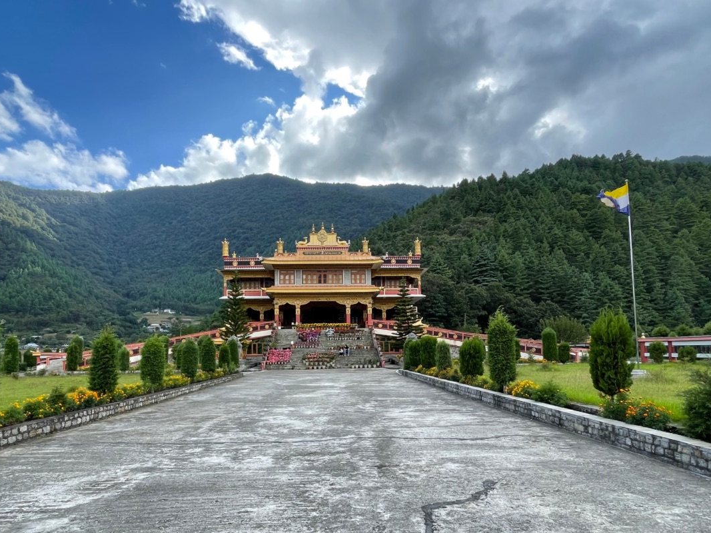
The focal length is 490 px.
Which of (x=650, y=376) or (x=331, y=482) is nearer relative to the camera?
(x=331, y=482)

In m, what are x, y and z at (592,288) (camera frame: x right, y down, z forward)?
(23.99, 2.21, 50.66)

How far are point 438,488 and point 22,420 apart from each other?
653 centimetres

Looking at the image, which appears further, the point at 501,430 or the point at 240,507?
the point at 501,430

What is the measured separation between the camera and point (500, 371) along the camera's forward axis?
1126 centimetres

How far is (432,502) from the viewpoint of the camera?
4324mm

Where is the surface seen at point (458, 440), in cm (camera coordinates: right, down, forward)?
(145, 247, 702)

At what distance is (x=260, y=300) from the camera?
3962 centimetres

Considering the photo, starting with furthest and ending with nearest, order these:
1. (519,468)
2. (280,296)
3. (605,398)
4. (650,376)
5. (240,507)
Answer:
(280,296) → (650,376) → (605,398) → (519,468) → (240,507)

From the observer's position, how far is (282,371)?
26.1 meters

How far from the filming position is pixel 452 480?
16.4 ft

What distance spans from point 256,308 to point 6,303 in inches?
1625

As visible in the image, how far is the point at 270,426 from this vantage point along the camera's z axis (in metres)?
8.31

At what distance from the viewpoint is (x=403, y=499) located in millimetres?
4380

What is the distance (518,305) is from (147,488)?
45.4 metres

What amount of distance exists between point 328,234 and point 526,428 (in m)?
32.5

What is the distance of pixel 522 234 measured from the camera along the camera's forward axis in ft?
211

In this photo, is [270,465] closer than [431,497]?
No

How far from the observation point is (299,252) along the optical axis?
38.6 meters

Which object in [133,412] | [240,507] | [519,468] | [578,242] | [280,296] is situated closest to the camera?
[240,507]

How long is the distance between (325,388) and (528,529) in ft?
40.0

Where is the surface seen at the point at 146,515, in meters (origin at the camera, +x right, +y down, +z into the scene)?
(-1.74, 2.07, 4.05)

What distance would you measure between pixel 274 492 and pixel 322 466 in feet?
3.22
